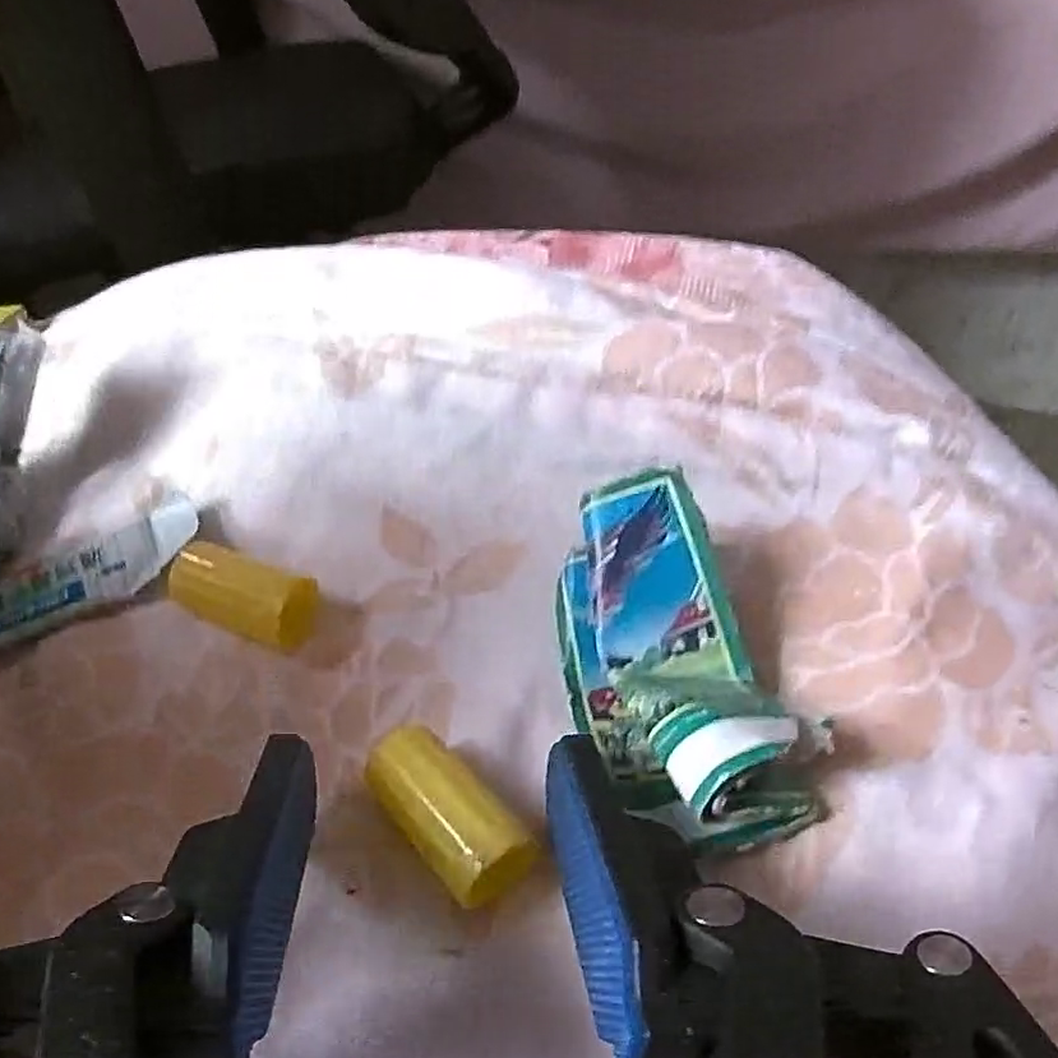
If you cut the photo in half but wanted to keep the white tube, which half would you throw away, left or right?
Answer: right
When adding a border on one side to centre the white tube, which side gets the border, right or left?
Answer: left
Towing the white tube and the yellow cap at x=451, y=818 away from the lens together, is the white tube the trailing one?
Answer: no
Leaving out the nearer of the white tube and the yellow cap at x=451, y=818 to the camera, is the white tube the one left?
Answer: yes
